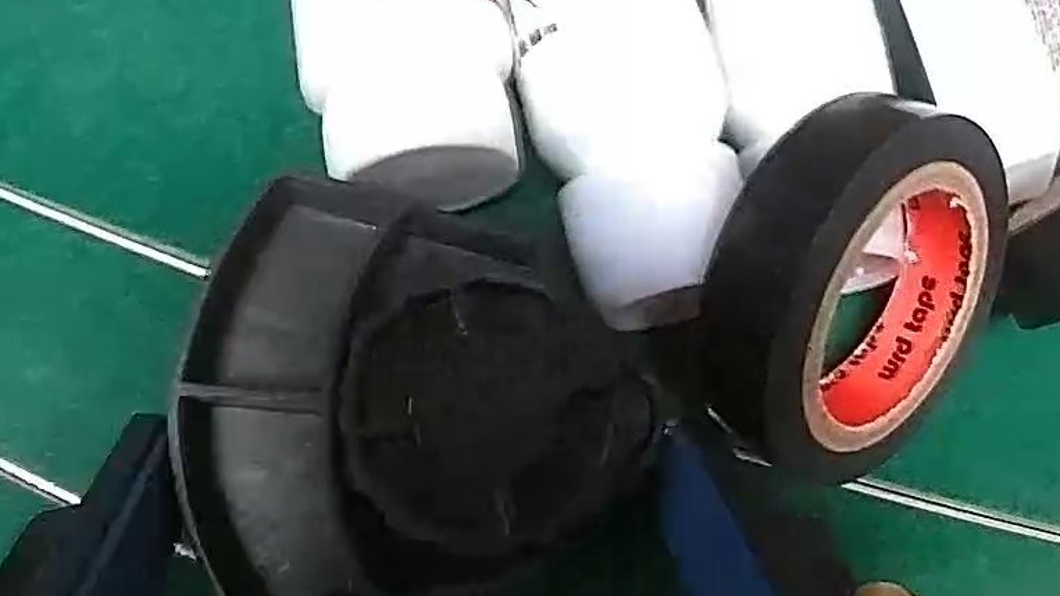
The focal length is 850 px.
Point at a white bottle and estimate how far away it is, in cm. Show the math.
Position in the image: (623, 89)
Opposite edges: (525, 112), (717, 60)
Apparent size = √((717 - 525)² + (112 - 60)²) = 199 px
Actual size ≈ 3.2 cm
Distance = focal length × actual size / apparent size = 850 × 3.2 / 199 = 13.7 cm
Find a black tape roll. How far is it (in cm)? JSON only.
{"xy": [868, 152], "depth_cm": 10.2}
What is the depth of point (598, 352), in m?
0.115
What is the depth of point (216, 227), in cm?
14.5
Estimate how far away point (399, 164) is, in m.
0.126
